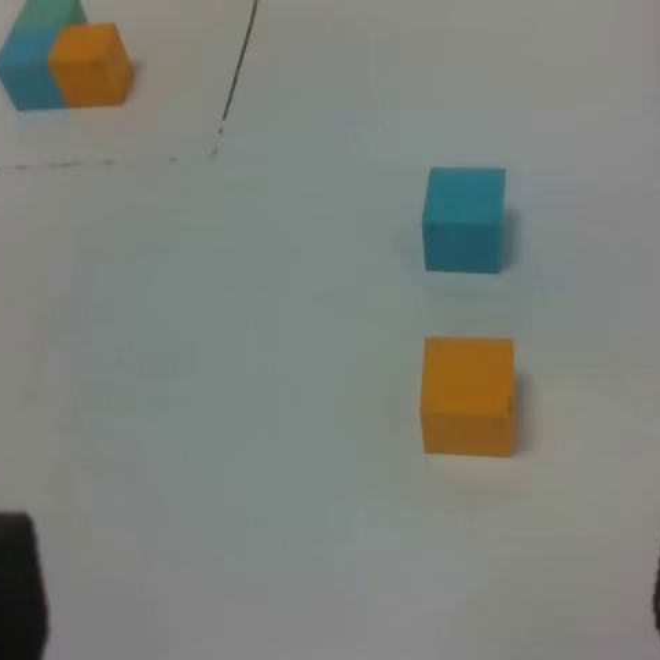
How far in front of the tool tip does the orange cube near (469,396) sit along the approach axis, ignoring sideways offset?
217 millimetres
I need the approach-axis distance from the fingertips to the sky-blue cube near (466,220).
299 millimetres
I need to line up with the sky-blue cube near (466,220). How far sideways?
Right: 74 millimetres
Left or right: which way must the jaws travel to line up with the orange cube near (469,396)?
Right
